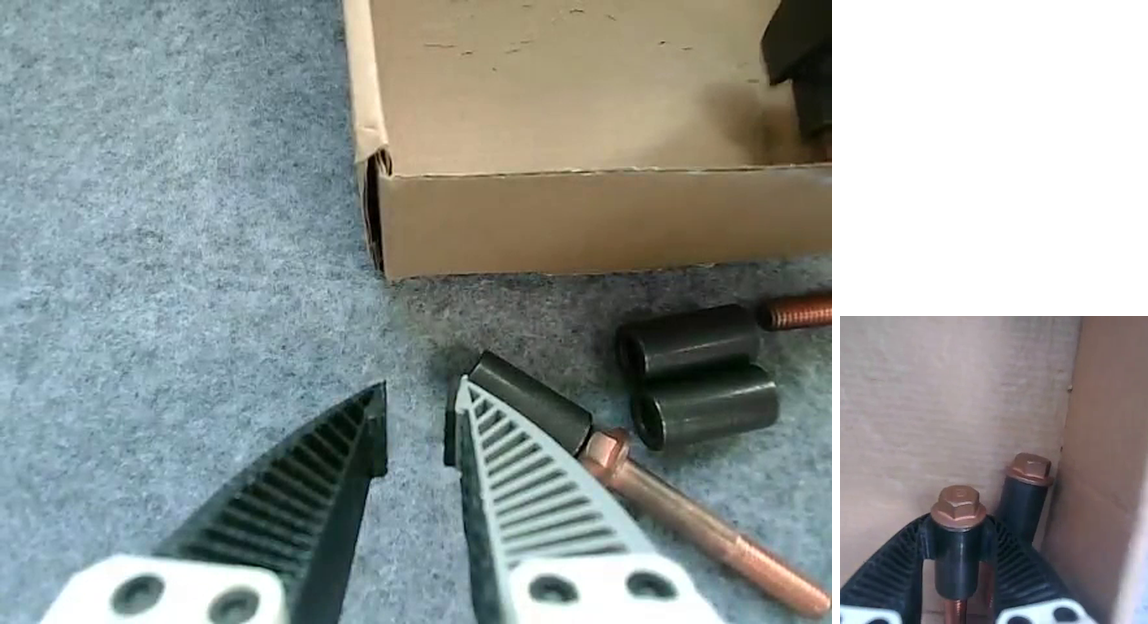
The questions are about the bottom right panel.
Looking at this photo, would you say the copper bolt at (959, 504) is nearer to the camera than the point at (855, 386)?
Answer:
Yes
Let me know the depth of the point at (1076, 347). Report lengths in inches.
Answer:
4.8 inches
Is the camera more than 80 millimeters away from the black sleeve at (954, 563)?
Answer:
Yes
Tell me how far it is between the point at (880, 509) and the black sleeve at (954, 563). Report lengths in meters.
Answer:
0.052 meters
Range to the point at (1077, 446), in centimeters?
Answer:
11.3 centimeters
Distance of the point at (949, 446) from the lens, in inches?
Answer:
5.3 inches
